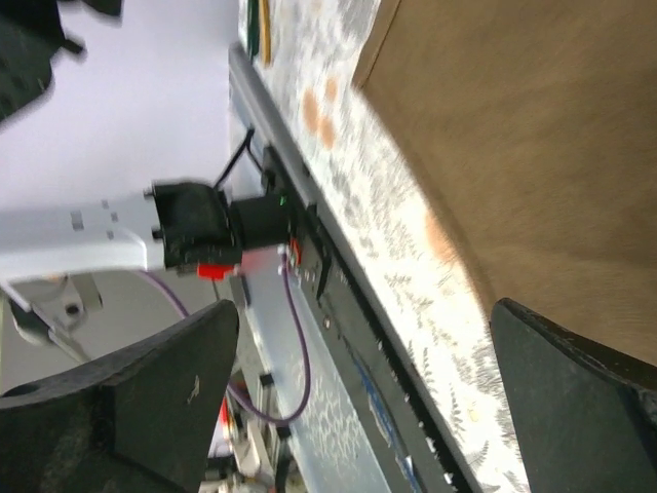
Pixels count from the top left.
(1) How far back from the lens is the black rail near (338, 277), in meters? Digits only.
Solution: 0.435
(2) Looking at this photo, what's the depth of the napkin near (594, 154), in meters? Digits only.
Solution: 0.159
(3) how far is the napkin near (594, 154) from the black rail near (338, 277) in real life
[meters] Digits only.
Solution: 0.297
